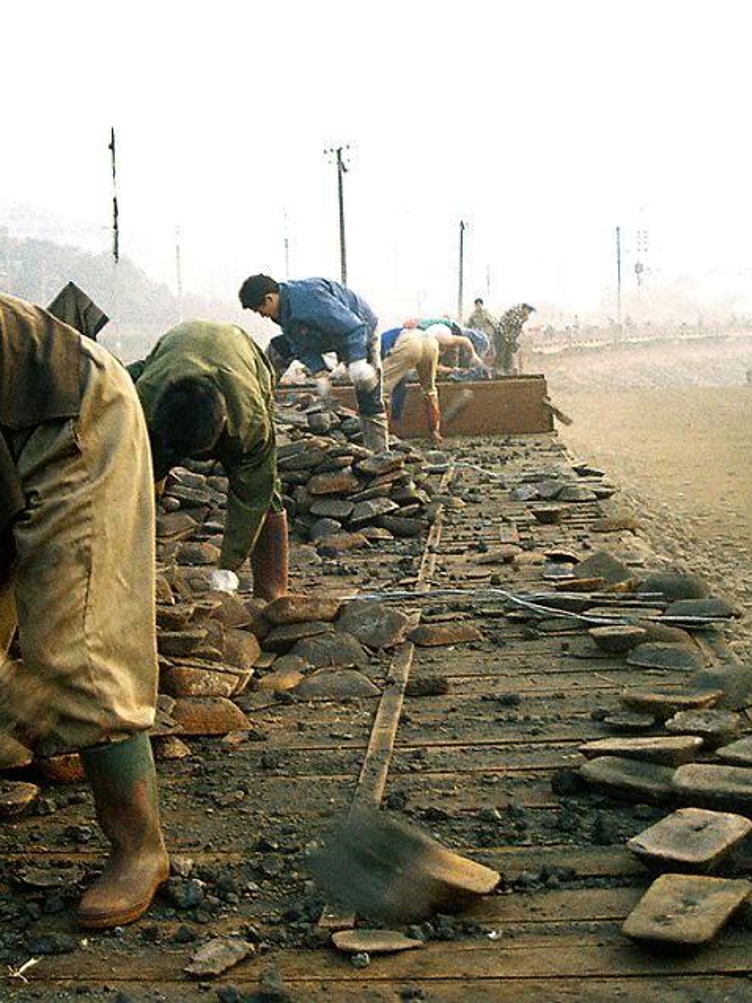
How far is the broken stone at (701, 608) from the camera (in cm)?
483.2
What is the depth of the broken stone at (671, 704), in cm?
360.2
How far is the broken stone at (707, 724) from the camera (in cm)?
337.7
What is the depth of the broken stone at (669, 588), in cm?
530.5
